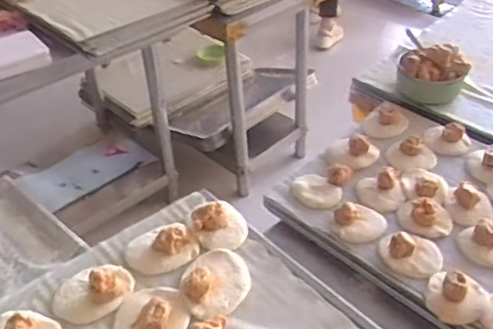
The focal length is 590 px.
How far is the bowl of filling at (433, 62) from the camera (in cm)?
123.7
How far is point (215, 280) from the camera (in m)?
0.750
